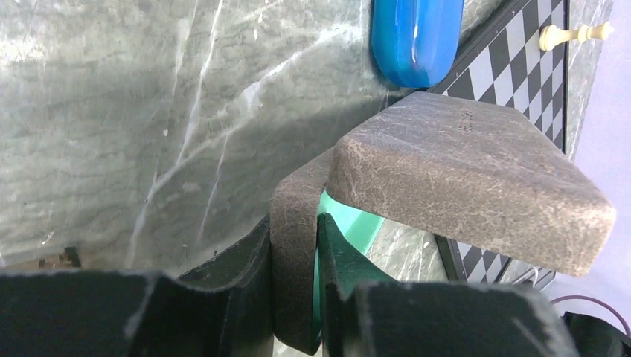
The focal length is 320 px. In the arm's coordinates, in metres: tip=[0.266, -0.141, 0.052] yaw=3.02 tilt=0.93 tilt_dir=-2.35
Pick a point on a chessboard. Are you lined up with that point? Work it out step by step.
Chessboard: pixel (509, 74)
Spot straight below the gripper: (253, 198)
Error right in the image: about 0.268 m
Error up in the image: about 0.088 m
Image right, in the arm's axes = (cos(yaw), sin(yaw)) = (cos(3.02), sin(3.02)) = (-0.993, 0.121)
Image up, in the arm's axes = (-sin(yaw), cos(yaw)) = (-0.121, -0.993)
Move = error right * image right + error up * image up = 0.268 * (-0.993, 0.121) + 0.088 * (-0.121, -0.993) = (-0.277, -0.055) m
Goal = tip + move = (0.266, -0.141) + (-0.277, -0.055) = (-0.011, -0.196) m
Distance to move = sqrt((-0.277)^2 + (-0.055)^2) = 0.282 m
Lined up (within 0.02 m)? 0.282 >= 0.02, so no
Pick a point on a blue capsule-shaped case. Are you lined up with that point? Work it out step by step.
Blue capsule-shaped case: pixel (414, 31)
Spot straight below the gripper: (253, 198)
Error right in the image: about 0.091 m
Error up in the image: about 0.097 m
Image right, in the arm's axes = (cos(yaw), sin(yaw)) = (cos(3.02), sin(3.02)) = (-0.993, 0.121)
Image up, in the arm's axes = (-sin(yaw), cos(yaw)) = (-0.121, -0.993)
Move = error right * image right + error up * image up = 0.091 * (-0.993, 0.121) + 0.097 * (-0.121, -0.993) = (-0.102, -0.085) m
Goal = tip + move = (0.266, -0.141) + (-0.102, -0.085) = (0.164, -0.226) m
Distance to move = sqrt((-0.102)^2 + (-0.085)^2) = 0.133 m
Lined up (within 0.02 m)? 0.133 >= 0.02, so no
